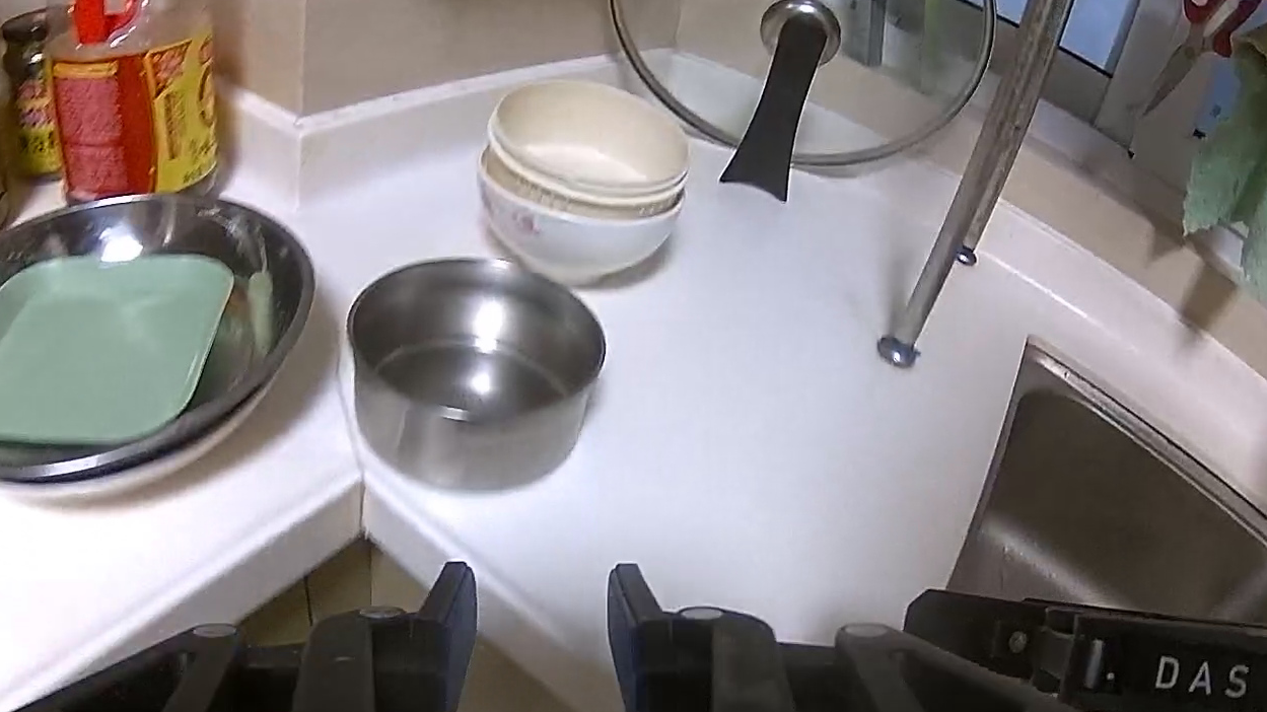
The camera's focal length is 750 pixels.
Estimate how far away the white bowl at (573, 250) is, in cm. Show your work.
Real size ≈ 10.1 cm
Edge pixels: (488, 221), (659, 247)
Size in the image = √((659 − 488)² + (247 − 221)²) = 173 px
Distance = focal length × real size / size in the image = 750 × 10.1 / 173 = 43.8 cm
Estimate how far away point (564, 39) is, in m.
0.623
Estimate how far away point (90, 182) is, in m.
0.407
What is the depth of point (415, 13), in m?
0.481
